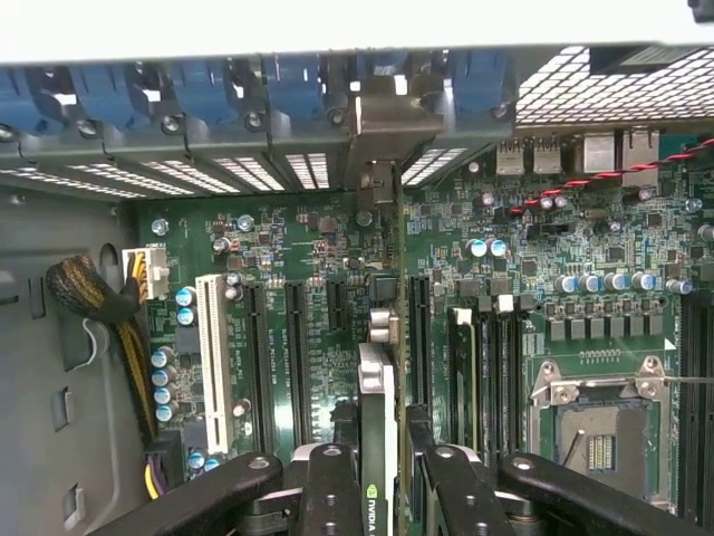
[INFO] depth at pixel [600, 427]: 9.1 inches
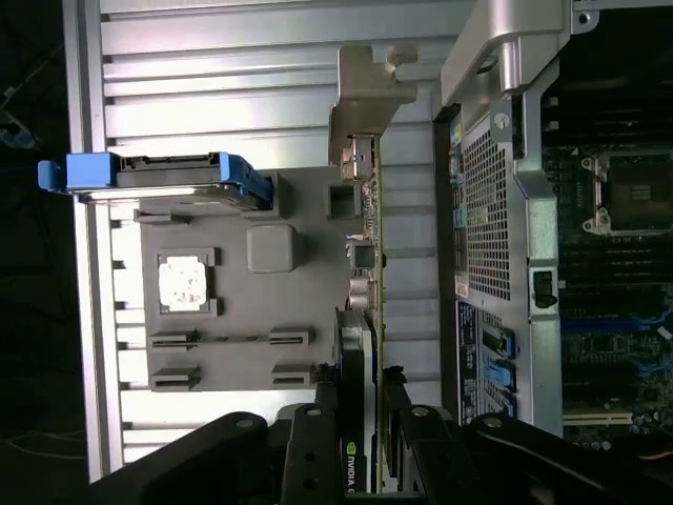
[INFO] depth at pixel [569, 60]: 12.0 inches
